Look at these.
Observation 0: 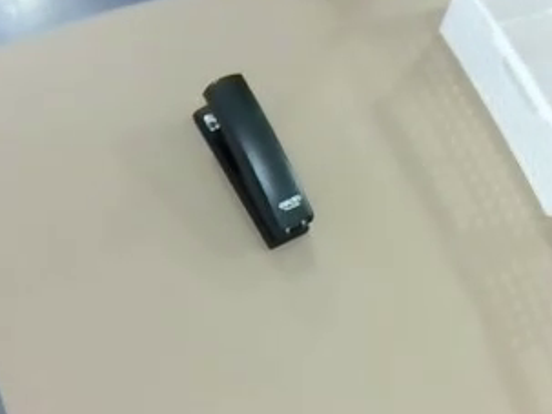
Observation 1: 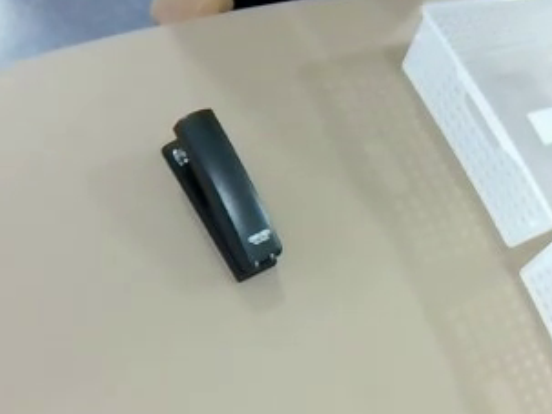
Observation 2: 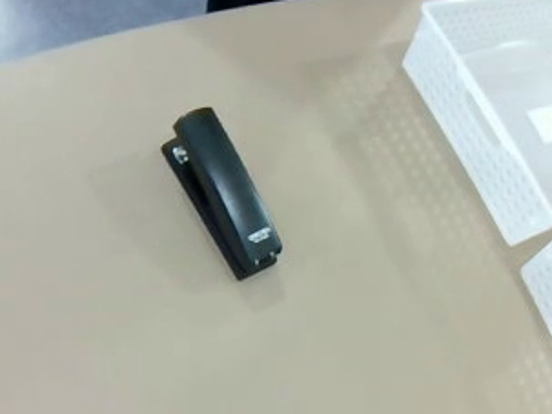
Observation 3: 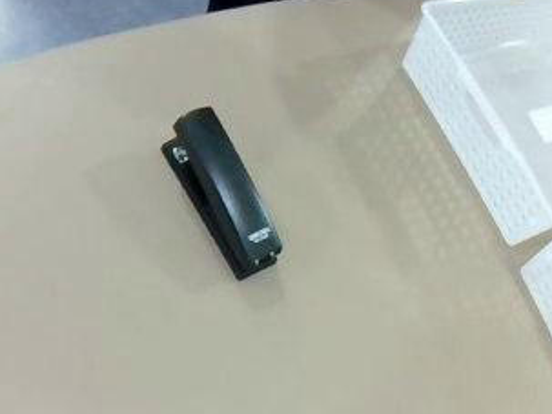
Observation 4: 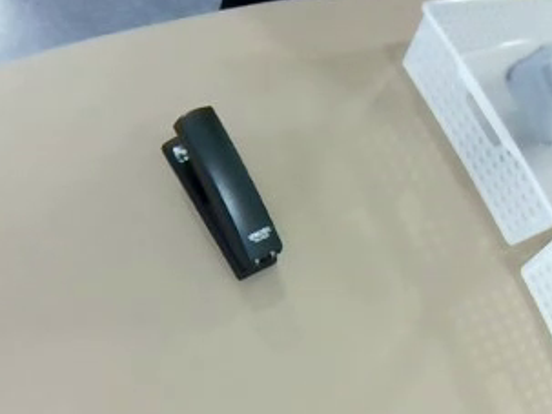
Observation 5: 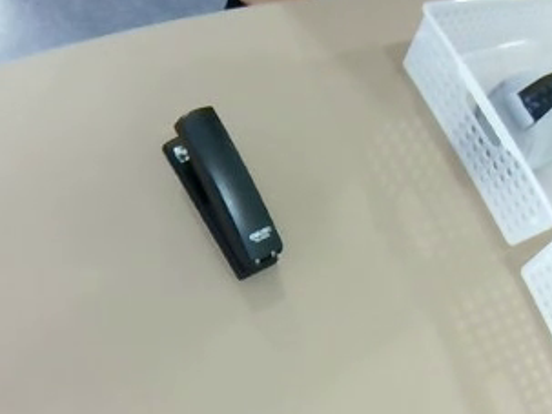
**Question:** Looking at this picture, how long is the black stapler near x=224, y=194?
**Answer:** 120 millimeters

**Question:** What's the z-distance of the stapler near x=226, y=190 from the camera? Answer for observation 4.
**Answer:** 434 millimeters

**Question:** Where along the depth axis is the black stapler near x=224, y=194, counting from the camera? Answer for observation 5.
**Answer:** 435 millimeters

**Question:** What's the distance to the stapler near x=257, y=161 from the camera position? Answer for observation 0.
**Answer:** 426 millimeters

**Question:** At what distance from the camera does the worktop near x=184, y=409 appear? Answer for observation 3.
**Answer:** 435 millimeters

